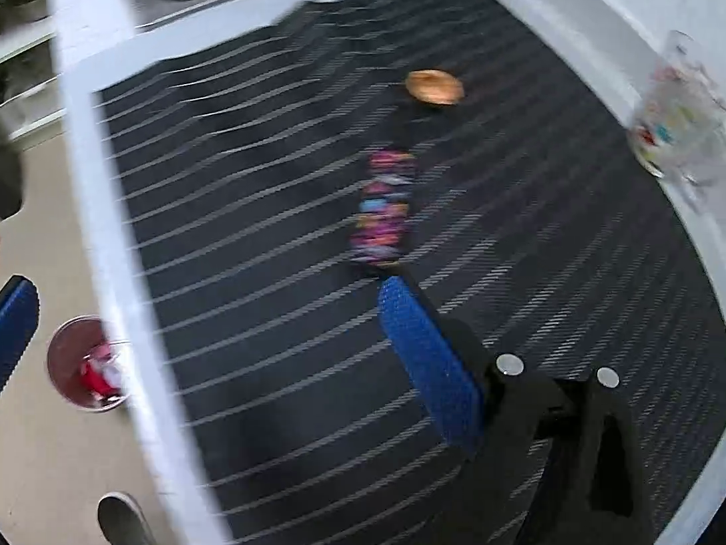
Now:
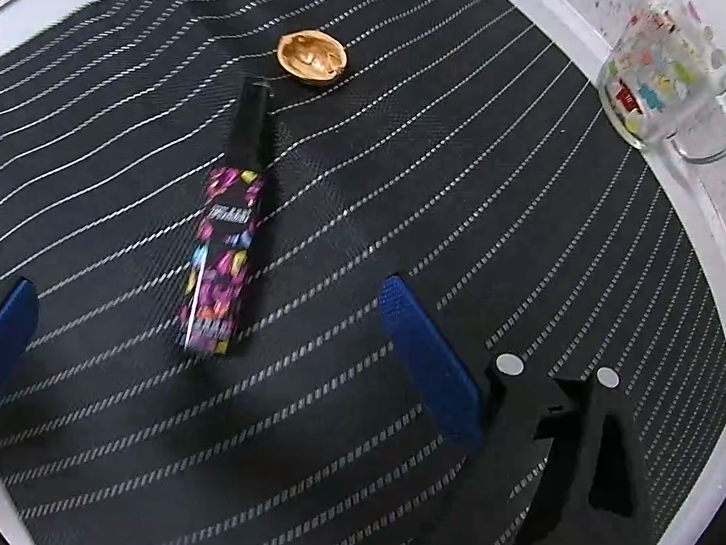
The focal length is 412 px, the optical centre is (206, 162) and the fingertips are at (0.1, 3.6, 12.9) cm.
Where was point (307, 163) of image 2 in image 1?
[435, 163]
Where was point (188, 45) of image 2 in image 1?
[345, 70]
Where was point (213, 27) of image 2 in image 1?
[361, 60]
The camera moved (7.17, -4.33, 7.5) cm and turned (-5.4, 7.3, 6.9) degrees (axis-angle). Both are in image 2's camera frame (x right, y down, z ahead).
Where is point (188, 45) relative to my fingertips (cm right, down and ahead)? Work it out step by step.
Same point in image 1: (345, 70)
Lens distortion: too large to triangulate
Depth by eye ≈ 23.6 cm
Right of the camera ≈ -1.1 cm
Down from the camera ≈ -6.9 cm
Offset = (right, down, depth) - fingertips = (-1.1, -6.9, 23.6) - (0.1, 3.6, 12.9) = (-1.2, -10.5, 10.7) cm
Between the fingers? no
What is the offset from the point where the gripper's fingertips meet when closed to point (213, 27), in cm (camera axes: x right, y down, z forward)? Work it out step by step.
Same point in image 1: (361, 60)
Lens distortion: too large to triangulate
Depth by eye ≈ 23.7 cm
Right of the camera ≈ 0.4 cm
Down from the camera ≈ -8.1 cm
Offset = (right, down, depth) - fingertips = (0.4, -8.1, 23.7) - (0.1, 3.6, 12.9) = (0.3, -11.7, 10.8) cm
Between the fingers? no
